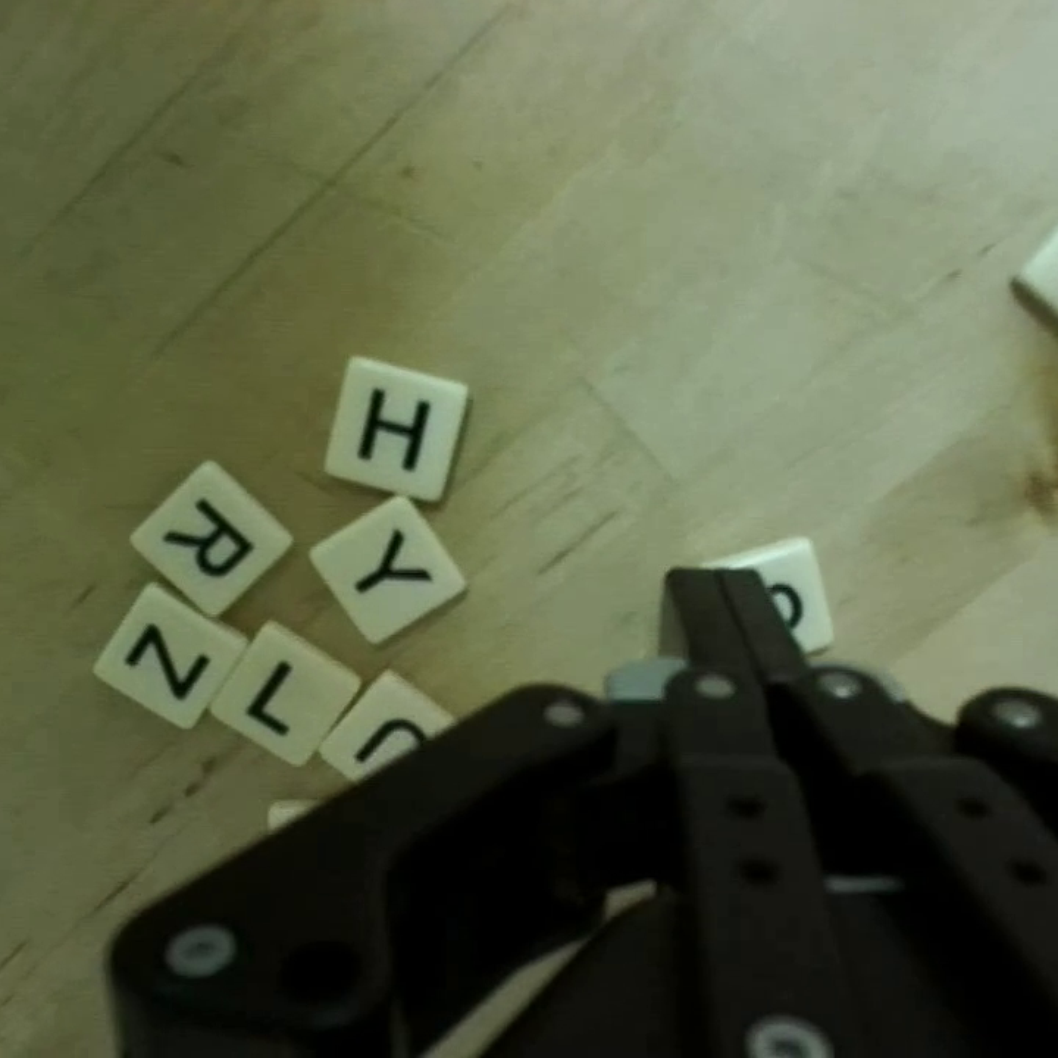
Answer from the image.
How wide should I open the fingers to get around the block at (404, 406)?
Close to 0.019 metres.
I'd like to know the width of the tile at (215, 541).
Approximately 0.018 metres.
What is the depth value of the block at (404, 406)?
Looks like 0.164 metres.
